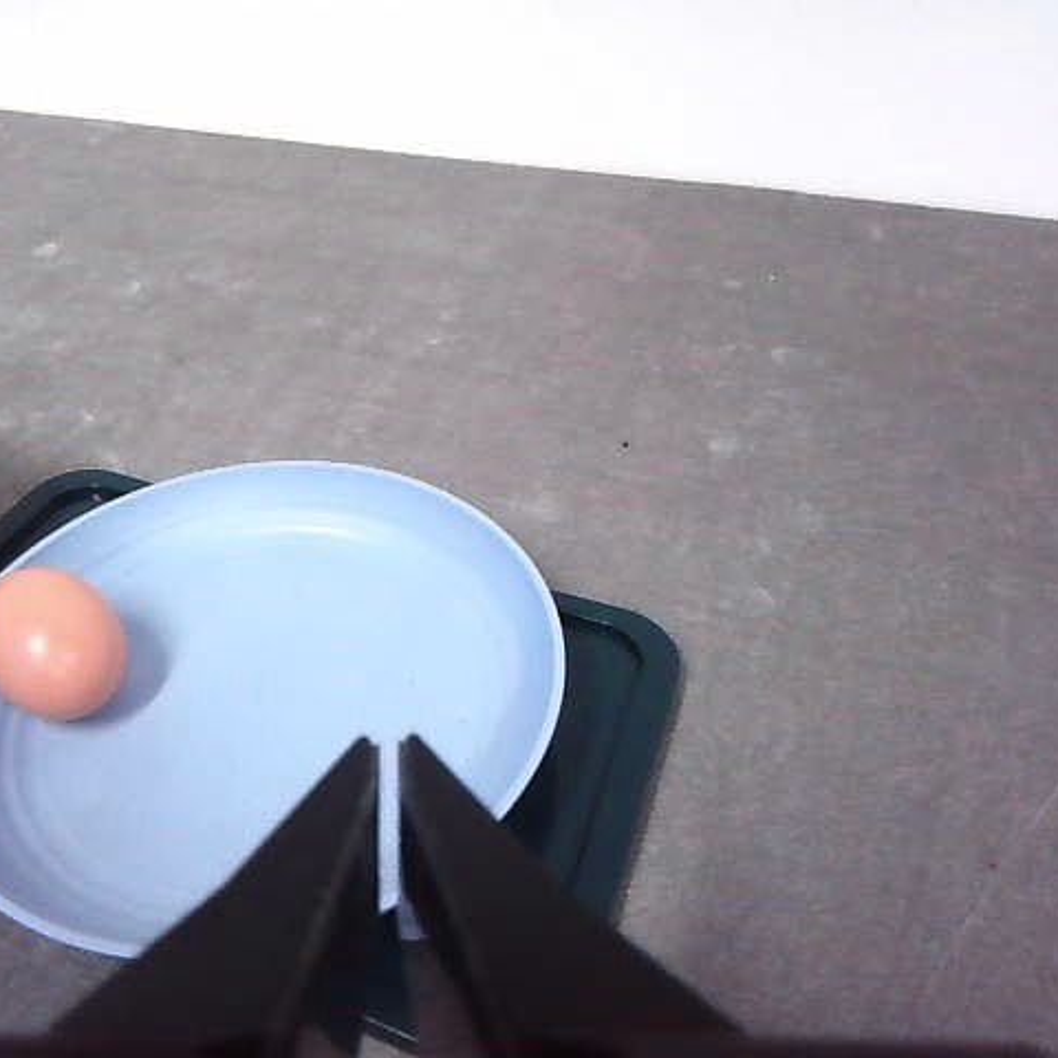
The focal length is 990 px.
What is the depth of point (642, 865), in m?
0.287
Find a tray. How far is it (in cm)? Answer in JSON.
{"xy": [578, 814], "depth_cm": 29.5}
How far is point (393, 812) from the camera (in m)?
0.263
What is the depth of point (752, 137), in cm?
60.8
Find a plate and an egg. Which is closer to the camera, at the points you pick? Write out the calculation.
Plate: at (309, 607), depth ≈ 35.6 cm
Egg: at (49, 638), depth ≈ 30.3 cm
Depths: 30.3 < 35.6
Closer to the camera: egg
